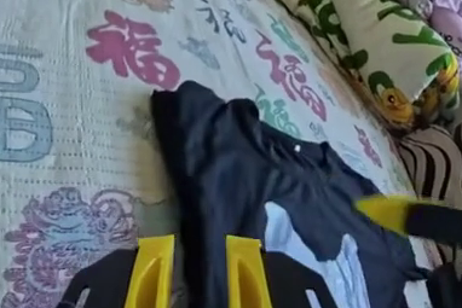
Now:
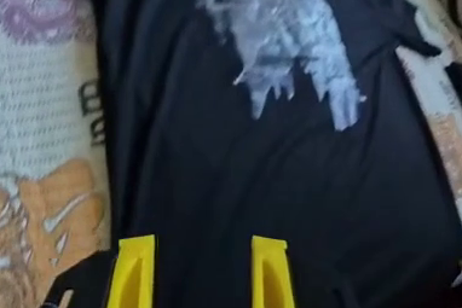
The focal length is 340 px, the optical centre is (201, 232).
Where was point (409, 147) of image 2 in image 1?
out of view
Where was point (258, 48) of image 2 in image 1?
out of view
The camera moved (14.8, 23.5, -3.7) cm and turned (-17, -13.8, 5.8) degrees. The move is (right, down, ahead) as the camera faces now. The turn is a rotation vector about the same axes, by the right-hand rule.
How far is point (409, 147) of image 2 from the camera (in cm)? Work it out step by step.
In image 1: out of view, so can't triangulate
Depth by eye: about 43.7 cm
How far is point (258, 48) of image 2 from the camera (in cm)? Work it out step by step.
In image 1: out of view, so can't triangulate
Depth by eye: about 35.7 cm
